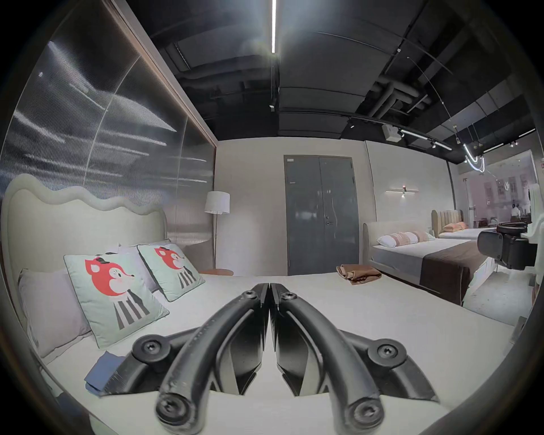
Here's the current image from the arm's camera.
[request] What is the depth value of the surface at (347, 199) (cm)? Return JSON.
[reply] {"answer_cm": 296.7}
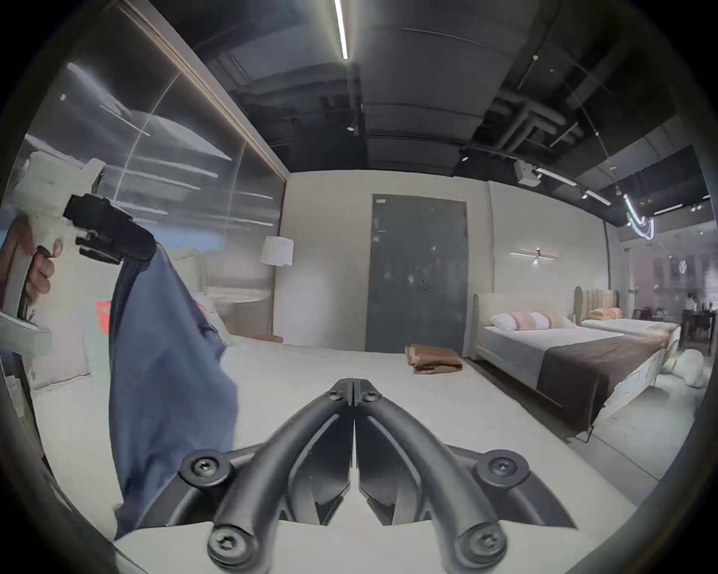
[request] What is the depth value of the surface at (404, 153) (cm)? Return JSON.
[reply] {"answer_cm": 251.2}
